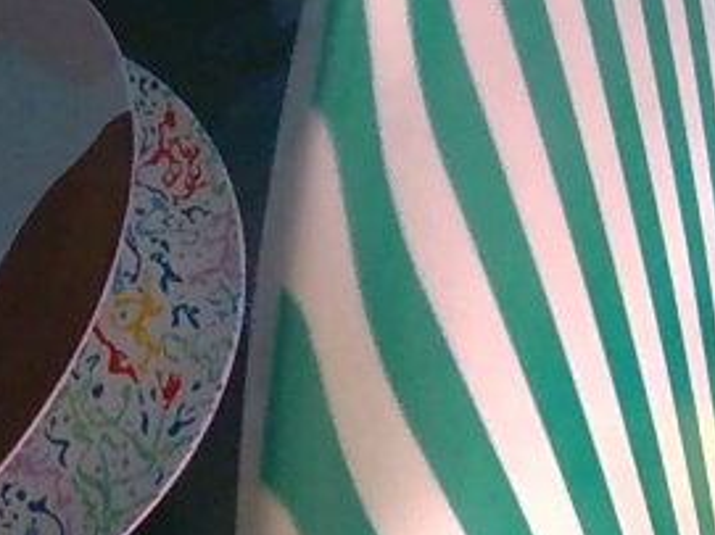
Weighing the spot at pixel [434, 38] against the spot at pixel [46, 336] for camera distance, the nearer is the spot at pixel [434, 38].
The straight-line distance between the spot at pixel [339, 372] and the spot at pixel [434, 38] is 3.0 cm.
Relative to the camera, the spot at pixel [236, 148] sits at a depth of 74.9 cm.
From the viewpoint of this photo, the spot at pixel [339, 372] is 8.0 cm away.
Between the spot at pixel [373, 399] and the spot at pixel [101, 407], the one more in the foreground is the spot at pixel [373, 399].
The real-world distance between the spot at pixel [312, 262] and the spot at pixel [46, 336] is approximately 25.1 cm.
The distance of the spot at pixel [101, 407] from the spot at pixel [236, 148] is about 37.4 cm.
